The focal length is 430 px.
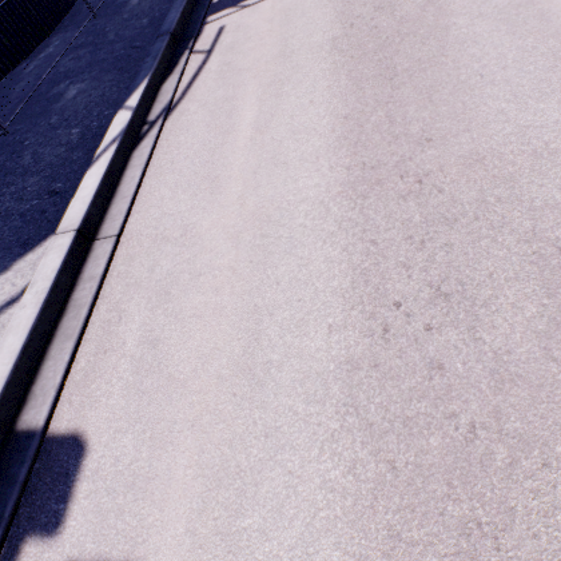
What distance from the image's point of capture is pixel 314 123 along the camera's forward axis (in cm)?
492

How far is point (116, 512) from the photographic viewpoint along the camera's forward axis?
3.03 meters

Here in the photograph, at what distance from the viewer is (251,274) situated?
388 cm

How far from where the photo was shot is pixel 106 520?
3025 millimetres

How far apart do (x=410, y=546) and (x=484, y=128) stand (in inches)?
136

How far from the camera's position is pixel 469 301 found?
3.02 m

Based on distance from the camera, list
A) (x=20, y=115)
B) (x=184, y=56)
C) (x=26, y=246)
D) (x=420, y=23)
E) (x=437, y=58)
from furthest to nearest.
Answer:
(x=20, y=115) → (x=184, y=56) → (x=26, y=246) → (x=420, y=23) → (x=437, y=58)

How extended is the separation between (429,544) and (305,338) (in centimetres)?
148

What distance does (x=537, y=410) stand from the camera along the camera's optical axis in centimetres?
250

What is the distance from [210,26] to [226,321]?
272 inches

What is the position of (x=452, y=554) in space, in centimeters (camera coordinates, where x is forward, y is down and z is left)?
(227, 140, -88)

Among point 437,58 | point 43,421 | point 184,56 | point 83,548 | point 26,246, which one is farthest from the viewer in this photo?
point 184,56

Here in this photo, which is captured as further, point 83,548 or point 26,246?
point 26,246

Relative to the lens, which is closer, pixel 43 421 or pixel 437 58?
pixel 43 421

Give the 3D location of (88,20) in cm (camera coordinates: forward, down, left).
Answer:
(1079, -680, 501)

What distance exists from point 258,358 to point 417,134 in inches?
107

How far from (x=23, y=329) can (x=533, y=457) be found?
424 centimetres

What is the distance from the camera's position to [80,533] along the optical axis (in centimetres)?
303

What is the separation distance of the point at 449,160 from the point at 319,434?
2.65 m

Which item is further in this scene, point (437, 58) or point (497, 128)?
point (437, 58)

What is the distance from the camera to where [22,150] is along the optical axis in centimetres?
743

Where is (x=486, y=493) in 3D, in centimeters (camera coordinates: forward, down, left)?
(237, 114, -111)

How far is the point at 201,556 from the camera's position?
8.80 ft
